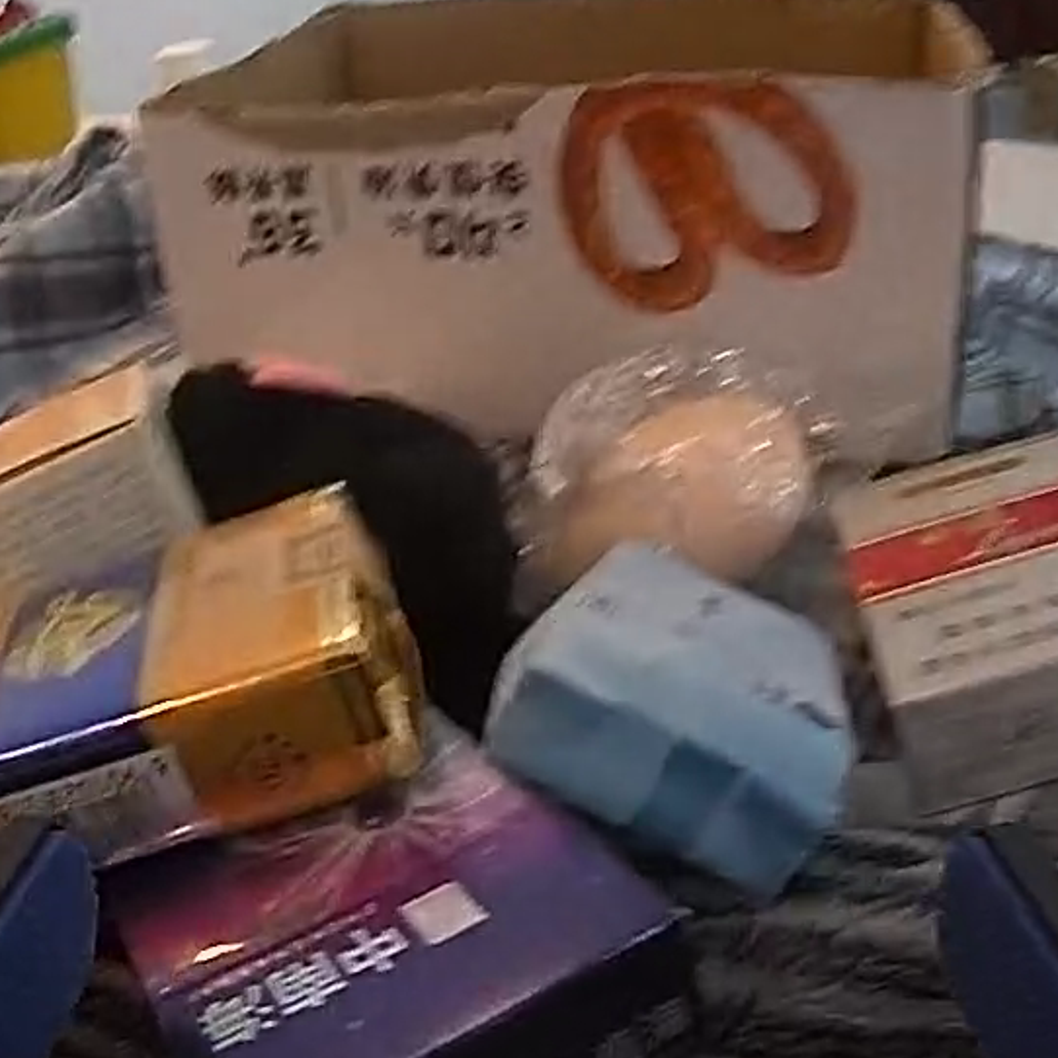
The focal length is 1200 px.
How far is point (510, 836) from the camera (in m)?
0.126
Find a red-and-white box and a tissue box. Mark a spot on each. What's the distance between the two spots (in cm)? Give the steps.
Red-and-white box: pixel (1035, 623), depth ≈ 17.9 cm
Tissue box: pixel (666, 703), depth ≈ 13.7 cm
Difference in the image plane ≈ 6.7 cm
Depth difference = 17.9 - 13.7 = 4.2 cm
Straight-line distance = √(difference in the image plane² + depth difference²) = √(6.7² + 4.2²) = 7.9 cm
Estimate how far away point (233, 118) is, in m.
0.287
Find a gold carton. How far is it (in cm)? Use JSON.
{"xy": [221, 686], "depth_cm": 13.1}
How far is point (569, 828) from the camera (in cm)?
12.6
